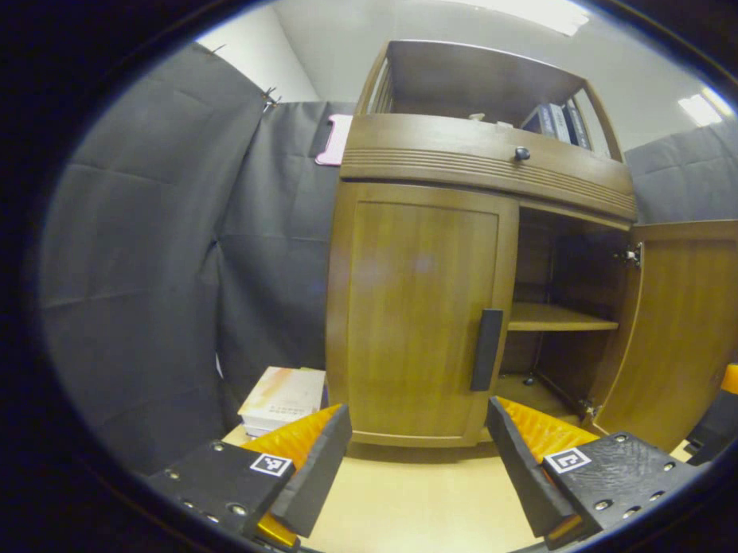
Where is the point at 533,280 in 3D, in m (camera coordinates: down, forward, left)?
(0.012, 0.688, -0.520)

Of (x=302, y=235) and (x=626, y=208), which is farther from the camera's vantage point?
(x=302, y=235)

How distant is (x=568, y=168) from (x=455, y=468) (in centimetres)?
78.6

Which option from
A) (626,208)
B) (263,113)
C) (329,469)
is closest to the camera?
(329,469)

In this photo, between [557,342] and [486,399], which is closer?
[486,399]

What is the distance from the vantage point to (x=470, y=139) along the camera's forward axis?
35.4cm

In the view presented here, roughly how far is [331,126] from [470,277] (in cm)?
105.8

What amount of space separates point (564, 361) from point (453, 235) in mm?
583

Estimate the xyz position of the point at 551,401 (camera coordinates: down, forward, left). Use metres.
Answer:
(0.409, 0.500, -0.497)

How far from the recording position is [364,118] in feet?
1.261

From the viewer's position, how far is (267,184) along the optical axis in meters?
0.939

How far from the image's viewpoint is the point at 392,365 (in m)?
0.395

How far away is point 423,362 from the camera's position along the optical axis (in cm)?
38.8

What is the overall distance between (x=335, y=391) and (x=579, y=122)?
0.978 meters

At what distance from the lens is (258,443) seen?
8.6cm

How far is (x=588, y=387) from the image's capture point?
1.271 ft

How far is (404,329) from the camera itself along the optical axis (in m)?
0.387

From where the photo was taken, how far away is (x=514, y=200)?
34.9 centimetres

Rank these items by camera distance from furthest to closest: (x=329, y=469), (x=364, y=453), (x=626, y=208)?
(x=364, y=453), (x=626, y=208), (x=329, y=469)

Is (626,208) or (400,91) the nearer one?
(626,208)

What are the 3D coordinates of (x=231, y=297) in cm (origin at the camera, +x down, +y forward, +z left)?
(8.9, 89.6, 54.6)

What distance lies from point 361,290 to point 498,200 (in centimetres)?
27.3

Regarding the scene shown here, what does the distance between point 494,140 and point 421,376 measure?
1.599 ft
